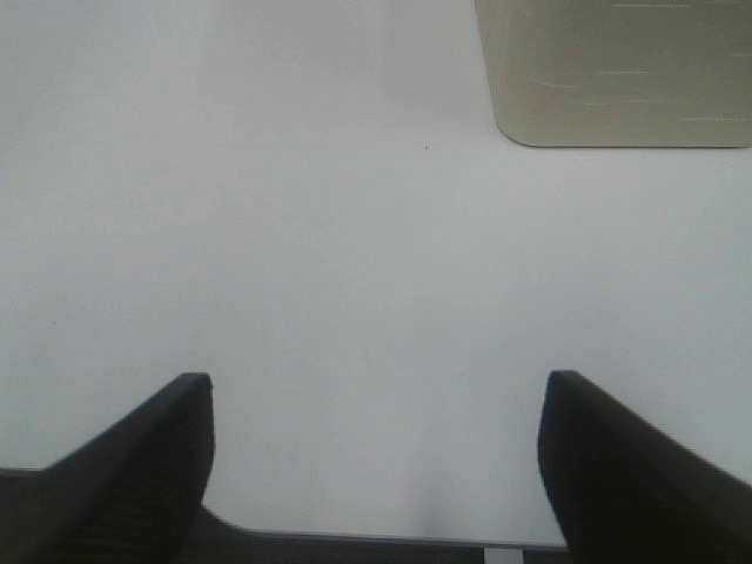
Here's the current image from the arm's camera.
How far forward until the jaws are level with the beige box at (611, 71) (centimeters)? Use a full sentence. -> The remaining forward travel before the fingers are even with the beige box at (611, 71) is 30.0 centimeters.
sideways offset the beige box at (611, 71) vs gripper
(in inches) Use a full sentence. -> The lateral move that lines the hand up with the beige box at (611, 71) is 6.3 inches to the right.
